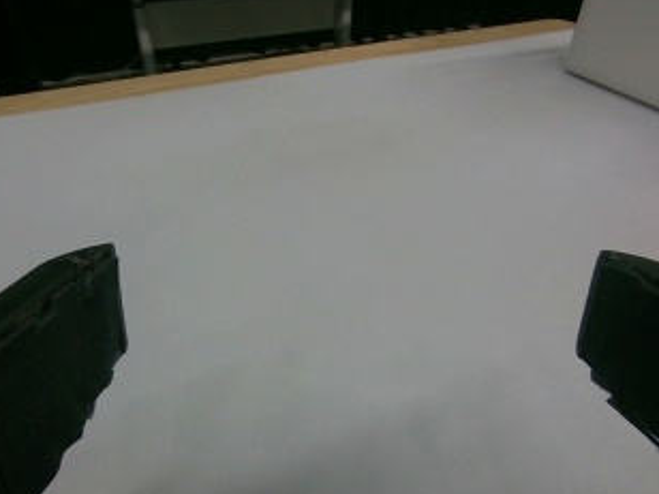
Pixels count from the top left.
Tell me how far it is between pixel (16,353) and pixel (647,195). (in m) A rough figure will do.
0.33 m.
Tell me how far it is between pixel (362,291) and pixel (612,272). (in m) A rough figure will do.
0.14 m.
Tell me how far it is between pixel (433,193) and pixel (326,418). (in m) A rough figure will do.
0.16 m.
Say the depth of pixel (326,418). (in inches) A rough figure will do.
7 in.
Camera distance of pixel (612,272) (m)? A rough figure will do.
0.08 m.
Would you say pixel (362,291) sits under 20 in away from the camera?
Yes.
